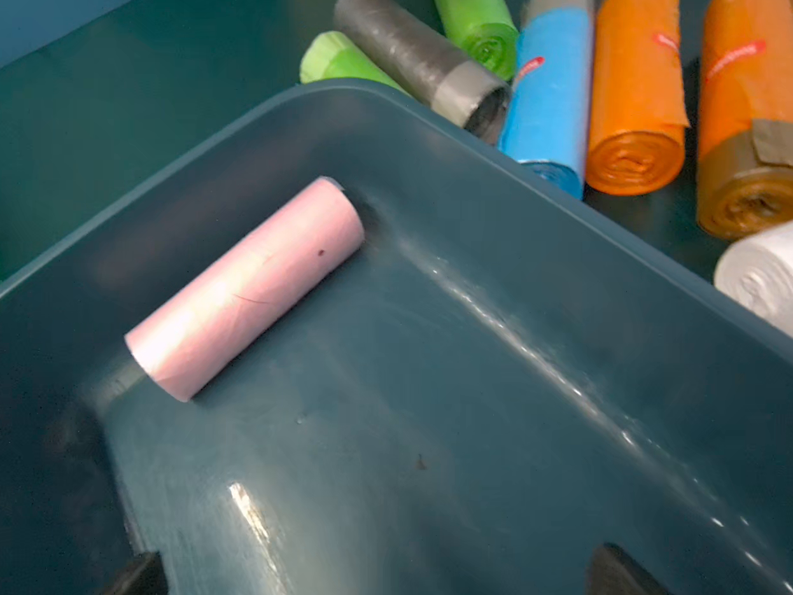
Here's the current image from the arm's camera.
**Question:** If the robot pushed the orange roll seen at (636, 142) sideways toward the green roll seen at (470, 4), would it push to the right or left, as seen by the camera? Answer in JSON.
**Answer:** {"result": "left"}

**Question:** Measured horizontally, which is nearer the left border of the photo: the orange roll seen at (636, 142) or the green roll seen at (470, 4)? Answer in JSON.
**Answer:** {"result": "the green roll"}

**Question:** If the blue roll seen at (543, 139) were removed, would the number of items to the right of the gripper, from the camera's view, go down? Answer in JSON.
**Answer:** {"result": "yes"}

